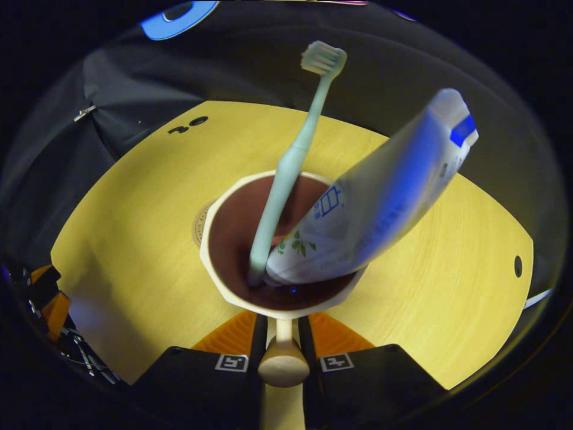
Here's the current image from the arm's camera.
Range to pixel (425, 306), in inches?
=> Roughly 6.1 inches from the viewpoint.
From where this photo was taken, how far away is pixel (155, 208), in inches?
=> Its depth is about 10.5 inches.
Can you tell how far pixel (337, 109) is from the camera, in inches?
=> Depth: 13.0 inches.
How far is pixel (331, 135) away from pixel (155, 208), in inches?
=> Approximately 13.6 inches.
I need the actual distance from pixel (144, 183) to pixel (373, 122), not the on-screen one. Measure in inches.
=> It's about 18.7 inches.
In the actual world, pixel (337, 109) is how far from pixel (425, 306), in inches?
=> That's roughly 16.0 inches.
